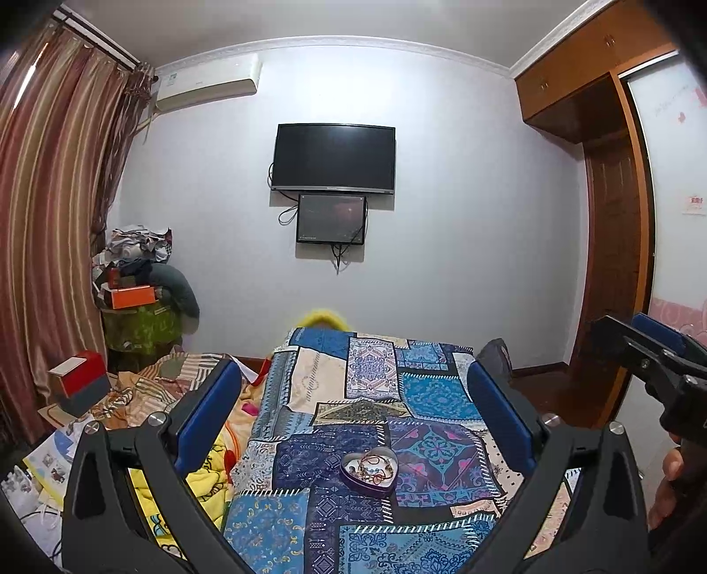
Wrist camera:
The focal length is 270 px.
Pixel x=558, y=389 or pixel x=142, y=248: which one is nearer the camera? pixel x=142, y=248
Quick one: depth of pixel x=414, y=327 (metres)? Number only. 1.73
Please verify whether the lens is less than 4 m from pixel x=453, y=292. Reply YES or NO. YES
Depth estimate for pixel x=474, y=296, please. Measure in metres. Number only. 1.71
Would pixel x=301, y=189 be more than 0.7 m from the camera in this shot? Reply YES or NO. YES
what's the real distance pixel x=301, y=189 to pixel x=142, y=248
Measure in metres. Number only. 1.07
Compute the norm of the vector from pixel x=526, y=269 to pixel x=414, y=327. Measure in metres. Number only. 0.95
